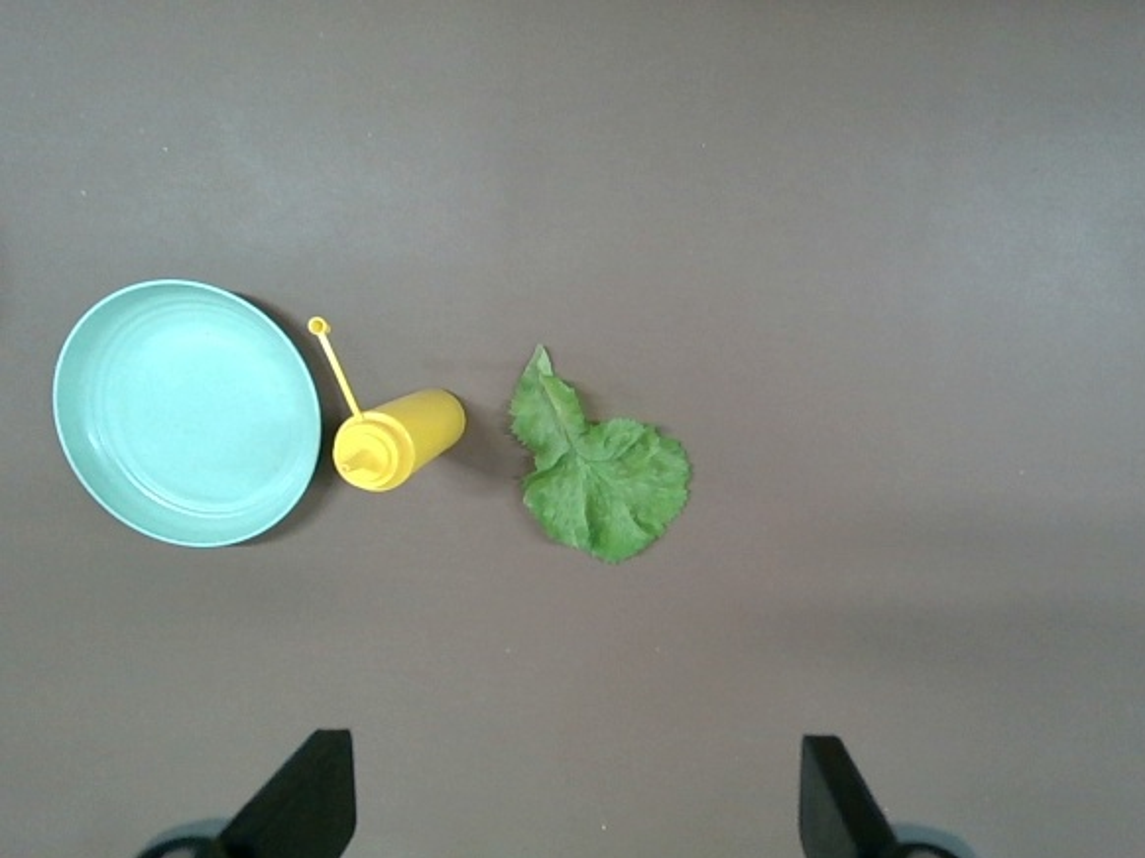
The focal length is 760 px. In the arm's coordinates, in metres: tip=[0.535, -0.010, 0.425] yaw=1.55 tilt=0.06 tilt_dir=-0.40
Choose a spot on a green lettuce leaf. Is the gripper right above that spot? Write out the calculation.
Green lettuce leaf: at (604, 487)
Where the gripper would land: (627, 459)
Gap right in the image: about -0.018 m
Gap up in the image: about -0.021 m
Image right, in the arm's axes = (cos(yaw), sin(yaw)) = (cos(1.55), sin(1.55)) = (0.021, 1.000)
Image up, in the arm's axes = (-sin(yaw), cos(yaw)) = (-1.000, 0.021)
Move = gap right * image right + gap up * image up = -0.018 * (0.021, 1.000) + (-0.021) * (-1.000, 0.021) = (0.021, -0.018) m
Goal = tip + move = (0.535, -0.010) + (0.021, -0.018) = (0.556, -0.028) m
Length of the move = sqrt(0.021^2 + (-0.018)^2) = 0.028 m
Lined up (within 0.02 m)? 0.028 >= 0.02, so no
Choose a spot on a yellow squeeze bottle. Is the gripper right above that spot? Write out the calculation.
Yellow squeeze bottle: at (382, 443)
Where the gripper would land: (627, 459)
Gap right in the image: about -0.135 m
Gap up in the image: about 0.032 m
Image right, in the arm's axes = (cos(yaw), sin(yaw)) = (cos(1.55), sin(1.55)) = (0.021, 1.000)
Image up, in the arm's axes = (-sin(yaw), cos(yaw)) = (-1.000, 0.021)
Move = gap right * image right + gap up * image up = -0.135 * (0.021, 1.000) + 0.032 * (-1.000, 0.021) = (-0.035, -0.134) m
Goal = tip + move = (0.535, -0.010) + (-0.035, -0.134) = (0.500, -0.144) m
Length of the move = sqrt((-0.035)^2 + (-0.134)^2) = 0.138 m
Lined up (within 0.02 m)? 0.138 >= 0.02, so no
